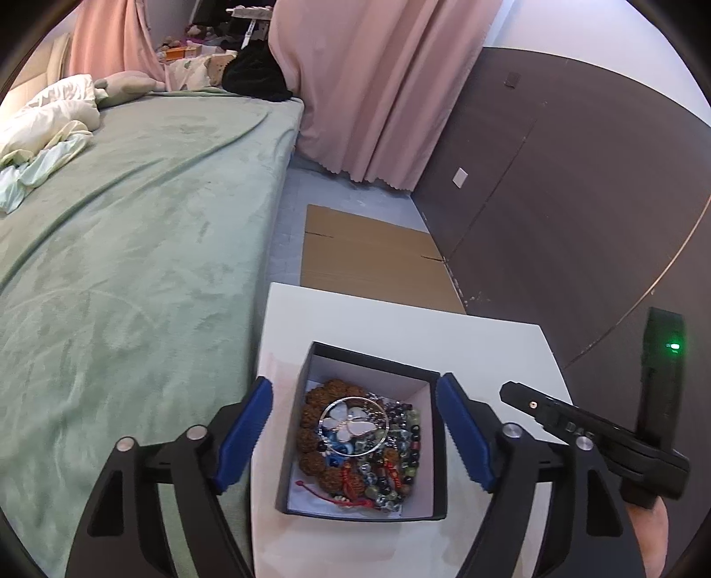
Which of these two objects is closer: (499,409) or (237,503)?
(237,503)

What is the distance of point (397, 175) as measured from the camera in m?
1.54

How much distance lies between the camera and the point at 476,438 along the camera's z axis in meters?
0.07

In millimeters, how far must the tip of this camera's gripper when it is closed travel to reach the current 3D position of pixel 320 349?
65

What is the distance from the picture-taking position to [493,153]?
986 mm

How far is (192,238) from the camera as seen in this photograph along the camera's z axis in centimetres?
29.5

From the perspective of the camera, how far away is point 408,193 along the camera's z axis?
173.9 centimetres

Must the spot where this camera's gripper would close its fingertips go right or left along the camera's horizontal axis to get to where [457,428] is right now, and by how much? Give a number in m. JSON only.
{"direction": "right", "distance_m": 0.038}

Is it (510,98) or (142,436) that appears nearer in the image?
(142,436)

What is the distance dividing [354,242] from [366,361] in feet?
3.40

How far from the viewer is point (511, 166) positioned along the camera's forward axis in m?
0.88

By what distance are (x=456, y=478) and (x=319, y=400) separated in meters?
0.15

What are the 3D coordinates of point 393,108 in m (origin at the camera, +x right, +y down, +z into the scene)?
(0.210, -1.069, 1.197)

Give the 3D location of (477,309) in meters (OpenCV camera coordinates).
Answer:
(0.507, 0.021, 1.056)

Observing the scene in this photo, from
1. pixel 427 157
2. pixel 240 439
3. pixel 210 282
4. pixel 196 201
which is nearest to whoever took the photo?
pixel 240 439

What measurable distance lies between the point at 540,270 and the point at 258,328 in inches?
34.57

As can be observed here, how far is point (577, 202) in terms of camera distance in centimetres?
60.3

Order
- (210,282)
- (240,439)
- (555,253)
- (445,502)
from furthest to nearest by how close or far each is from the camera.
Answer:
1. (555,253)
2. (210,282)
3. (445,502)
4. (240,439)

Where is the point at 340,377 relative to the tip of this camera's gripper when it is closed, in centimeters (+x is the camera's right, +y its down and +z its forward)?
(-1.2, 2.3, 8.2)

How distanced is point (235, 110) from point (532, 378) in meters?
1.15

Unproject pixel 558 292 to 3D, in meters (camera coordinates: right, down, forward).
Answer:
(0.635, -0.037, 0.680)

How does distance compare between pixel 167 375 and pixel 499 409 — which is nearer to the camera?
pixel 167 375

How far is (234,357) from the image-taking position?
9.02 inches

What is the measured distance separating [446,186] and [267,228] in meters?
1.26

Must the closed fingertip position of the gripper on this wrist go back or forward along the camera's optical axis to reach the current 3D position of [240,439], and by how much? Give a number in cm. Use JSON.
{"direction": "back", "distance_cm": 5.5}

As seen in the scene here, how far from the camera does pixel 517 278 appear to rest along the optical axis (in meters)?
0.86

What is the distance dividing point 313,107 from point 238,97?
1.471 feet
